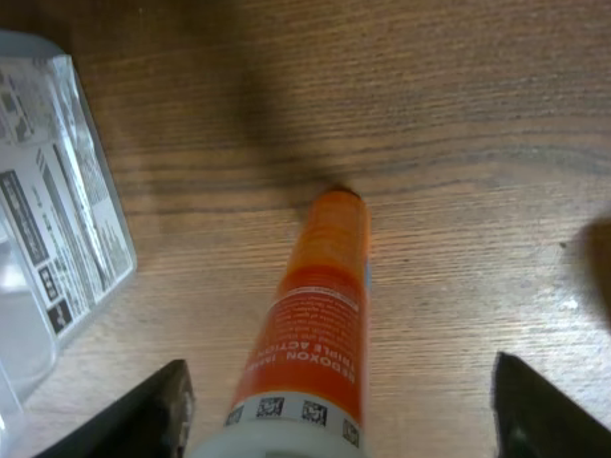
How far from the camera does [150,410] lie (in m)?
0.075

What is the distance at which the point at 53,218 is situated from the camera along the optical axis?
0.153 metres

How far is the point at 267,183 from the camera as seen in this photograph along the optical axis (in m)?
0.190

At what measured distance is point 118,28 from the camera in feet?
0.574

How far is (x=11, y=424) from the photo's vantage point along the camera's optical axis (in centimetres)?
12.1

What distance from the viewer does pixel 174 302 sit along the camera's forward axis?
0.718 ft

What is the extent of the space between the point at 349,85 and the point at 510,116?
65 mm

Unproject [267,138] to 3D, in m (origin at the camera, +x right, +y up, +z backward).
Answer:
(-0.016, 0.038, -0.183)

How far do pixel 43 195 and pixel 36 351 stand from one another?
0.167 ft

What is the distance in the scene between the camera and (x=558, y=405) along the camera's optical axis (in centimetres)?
6.9

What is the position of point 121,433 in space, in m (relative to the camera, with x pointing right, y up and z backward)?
(-0.028, -0.031, -0.066)

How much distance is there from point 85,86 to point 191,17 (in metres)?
0.056

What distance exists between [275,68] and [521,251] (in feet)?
0.427

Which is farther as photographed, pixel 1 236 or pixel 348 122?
pixel 348 122

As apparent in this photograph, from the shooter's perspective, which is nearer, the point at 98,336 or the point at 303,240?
the point at 303,240

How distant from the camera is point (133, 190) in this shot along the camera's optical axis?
0.655 feet

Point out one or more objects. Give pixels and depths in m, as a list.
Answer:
- glossy orange tube [310, 321]: 0.093 m

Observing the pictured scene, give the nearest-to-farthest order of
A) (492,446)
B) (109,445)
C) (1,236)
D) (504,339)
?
(109,445) → (1,236) → (504,339) → (492,446)
